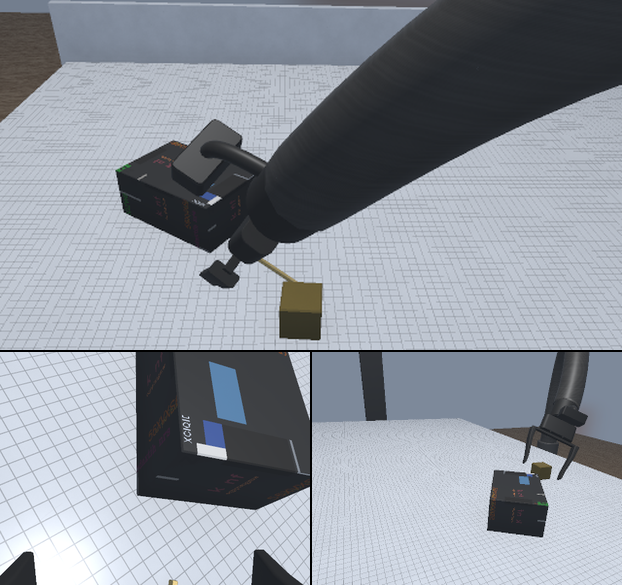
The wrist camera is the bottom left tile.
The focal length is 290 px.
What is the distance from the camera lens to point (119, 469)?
0.651 feet

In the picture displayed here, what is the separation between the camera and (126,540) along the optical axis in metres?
0.18

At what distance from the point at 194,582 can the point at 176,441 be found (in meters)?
0.10

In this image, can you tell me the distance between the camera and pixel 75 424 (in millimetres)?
199

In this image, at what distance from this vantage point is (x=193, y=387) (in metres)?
0.17

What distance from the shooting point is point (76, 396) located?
210 mm

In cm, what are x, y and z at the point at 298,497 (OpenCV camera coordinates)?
(12.4, 2.5, 25.8)

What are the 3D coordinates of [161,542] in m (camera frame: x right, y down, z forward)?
(0.004, 0.047, 0.189)

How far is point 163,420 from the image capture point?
0.17 m

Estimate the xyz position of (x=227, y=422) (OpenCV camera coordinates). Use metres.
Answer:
(0.040, -0.025, 0.164)

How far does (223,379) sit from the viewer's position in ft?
0.59

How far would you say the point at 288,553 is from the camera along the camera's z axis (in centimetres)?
22.7

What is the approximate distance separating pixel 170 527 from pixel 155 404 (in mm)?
82

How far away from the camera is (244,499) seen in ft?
0.68
